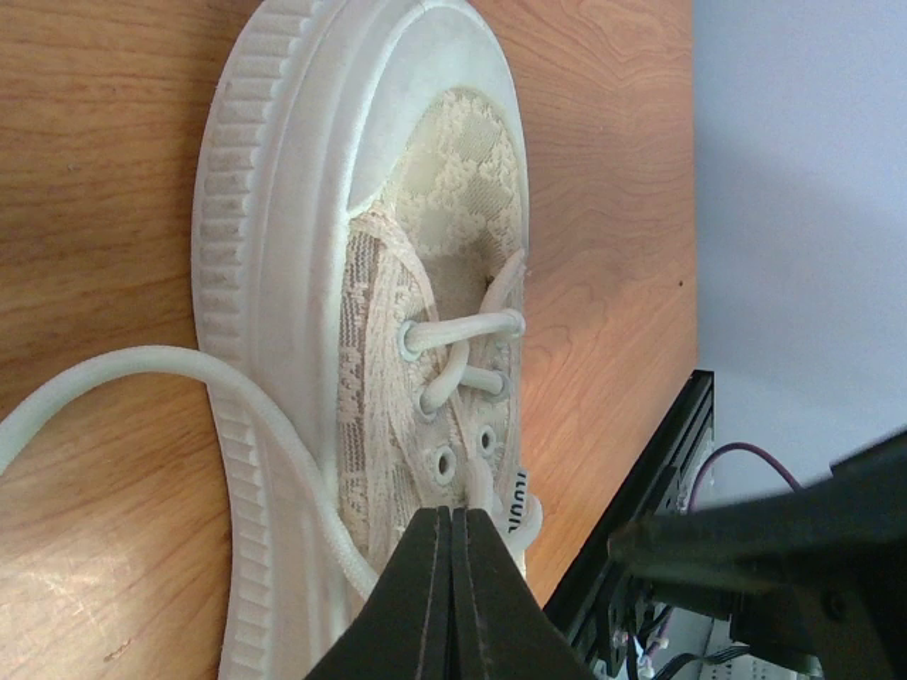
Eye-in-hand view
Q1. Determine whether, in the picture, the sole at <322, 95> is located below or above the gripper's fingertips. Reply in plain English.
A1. The sole at <322, 95> appears above the gripper's fingertips in the picture.

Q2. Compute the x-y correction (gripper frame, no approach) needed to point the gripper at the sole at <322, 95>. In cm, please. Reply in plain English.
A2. The alignment correction needed for the sole at <322, 95> in the gripper frame is 2.6 cm to the left and 7.0 cm up.

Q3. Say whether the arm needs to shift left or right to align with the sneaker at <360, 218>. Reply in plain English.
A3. With respect to the fingers, the sneaker at <360, 218> is located on the left.

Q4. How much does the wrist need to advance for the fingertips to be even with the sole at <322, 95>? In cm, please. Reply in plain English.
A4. The fingertips would draw even with the sole at <322, 95> after a forward move of 5.0 cm.

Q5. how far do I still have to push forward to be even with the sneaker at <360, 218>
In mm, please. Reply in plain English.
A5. Along the gripper's pointing direction, the sneaker at <360, 218> lies ahead of the fingertips by 41 mm.

